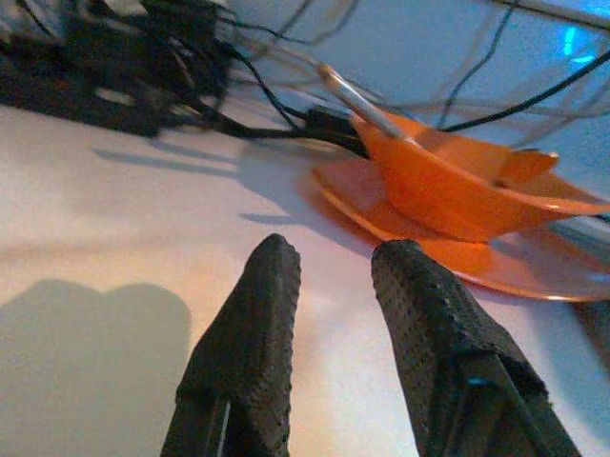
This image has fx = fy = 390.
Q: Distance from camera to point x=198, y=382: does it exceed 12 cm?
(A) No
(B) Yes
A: A
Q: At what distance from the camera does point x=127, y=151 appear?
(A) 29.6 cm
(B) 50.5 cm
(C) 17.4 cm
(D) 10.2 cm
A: A
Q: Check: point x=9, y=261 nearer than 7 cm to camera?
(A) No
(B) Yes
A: A
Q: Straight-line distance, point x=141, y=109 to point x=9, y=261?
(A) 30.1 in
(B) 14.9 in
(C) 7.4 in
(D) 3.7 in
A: C
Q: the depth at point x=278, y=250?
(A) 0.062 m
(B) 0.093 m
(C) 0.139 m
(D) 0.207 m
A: B
